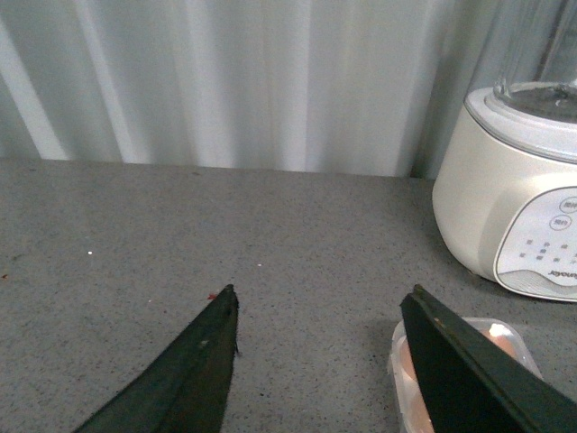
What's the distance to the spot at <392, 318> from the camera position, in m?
0.371 metres.
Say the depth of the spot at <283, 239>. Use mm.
483 millimetres.
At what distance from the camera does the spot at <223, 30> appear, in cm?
51.4 centimetres.
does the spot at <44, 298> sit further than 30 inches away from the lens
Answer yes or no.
No.
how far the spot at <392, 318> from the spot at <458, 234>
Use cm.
12.1 centimetres.
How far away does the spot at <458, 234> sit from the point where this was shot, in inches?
15.6 inches.
